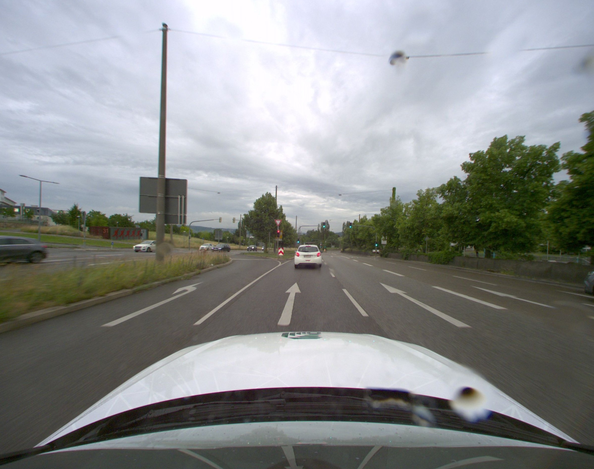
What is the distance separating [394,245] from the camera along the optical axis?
3691 centimetres

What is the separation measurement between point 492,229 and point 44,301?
844 inches

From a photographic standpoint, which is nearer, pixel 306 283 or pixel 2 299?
pixel 2 299

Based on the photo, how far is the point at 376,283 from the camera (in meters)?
9.14

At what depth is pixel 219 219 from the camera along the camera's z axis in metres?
48.3

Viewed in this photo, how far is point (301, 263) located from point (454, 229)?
13.4 metres

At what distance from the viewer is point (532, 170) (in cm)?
1640

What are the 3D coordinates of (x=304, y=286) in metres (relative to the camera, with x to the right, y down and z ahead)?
(0.24, 1.82, 8.43)

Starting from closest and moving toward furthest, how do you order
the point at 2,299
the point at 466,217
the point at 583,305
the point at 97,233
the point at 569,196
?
the point at 2,299 < the point at 583,305 < the point at 569,196 < the point at 466,217 < the point at 97,233

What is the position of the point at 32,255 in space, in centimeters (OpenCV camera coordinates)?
(-1408, 112, 1286)

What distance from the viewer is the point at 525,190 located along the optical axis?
15.8 meters

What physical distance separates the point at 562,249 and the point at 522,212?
9.14 meters

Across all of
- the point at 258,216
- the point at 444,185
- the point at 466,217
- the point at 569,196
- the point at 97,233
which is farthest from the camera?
the point at 97,233

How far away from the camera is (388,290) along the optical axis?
25.1ft

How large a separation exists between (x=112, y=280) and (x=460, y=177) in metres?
23.1

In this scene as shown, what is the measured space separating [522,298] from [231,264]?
15.5m

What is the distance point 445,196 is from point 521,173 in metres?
4.75

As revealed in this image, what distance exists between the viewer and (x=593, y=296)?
786cm

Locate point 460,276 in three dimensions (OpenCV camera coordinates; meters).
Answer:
(8.37, 2.15, 12.28)

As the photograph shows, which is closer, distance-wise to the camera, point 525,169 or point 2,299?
point 2,299

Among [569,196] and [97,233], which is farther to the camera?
[97,233]

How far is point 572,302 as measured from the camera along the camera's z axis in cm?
671

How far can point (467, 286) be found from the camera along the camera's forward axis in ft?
29.4
